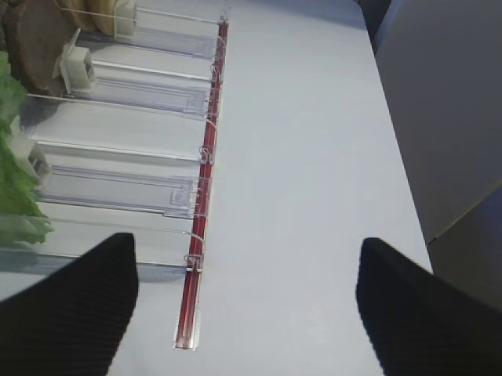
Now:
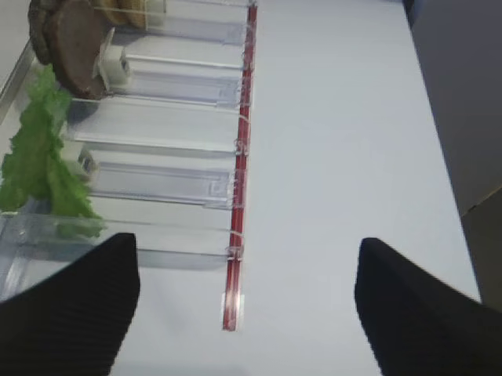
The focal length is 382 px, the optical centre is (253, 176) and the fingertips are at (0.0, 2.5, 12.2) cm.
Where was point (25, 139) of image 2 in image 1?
out of view
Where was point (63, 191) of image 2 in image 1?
[7, 186]
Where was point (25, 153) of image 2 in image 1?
out of view
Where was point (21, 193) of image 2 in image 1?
out of view
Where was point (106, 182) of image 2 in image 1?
[57, 187]
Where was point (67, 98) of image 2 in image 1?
[21, 91]
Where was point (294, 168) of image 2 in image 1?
[260, 178]
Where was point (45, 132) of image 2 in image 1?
out of view
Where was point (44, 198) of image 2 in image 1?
out of view
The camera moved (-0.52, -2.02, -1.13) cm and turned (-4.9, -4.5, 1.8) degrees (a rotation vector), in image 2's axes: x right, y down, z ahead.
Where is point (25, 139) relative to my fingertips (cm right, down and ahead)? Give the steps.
Same point in image 1: out of view, so can't triangulate
Depth ≈ 26.1 cm
Right of the camera ≈ -15.4 cm
Down from the camera ≈ -2.5 cm
Offset = (right, down, depth) − fingertips = (-15.4, -2.5, 26.1) − (0.0, 2.5, 12.2) = (-15.4, -5.0, 13.9) cm
Between the fingers? no
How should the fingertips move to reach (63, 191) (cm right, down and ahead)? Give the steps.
Same point in image 1: (7, 186)
Lens distortion: small
Corrected for the turn = (7, 186) rotated by (4.9, 4.5, -1.8) degrees = (47, 161)
Disparity in y = 161 − 191 = -30 px
Pixels from centre = 161 − 176 = -15 px
Depth = (focal length × move down − pixels from centre × move ahead) / disparity = (382 × (-2.02) − (-15) × (-1.13)) / (-30) = (-771.64 − 16.95) / (-30) = -788.59 / (-30) = 26.3 cm
Right of the camera ≈ -12.9 cm
Down from the camera ≈ 1.0 cm
Offset = (right, down, depth) − fingertips = (-12.9, 1.0, 26.3) − (0.0, 2.5, 12.2) = (-12.9, -1.5, 14.1) cm
Between the fingers? no
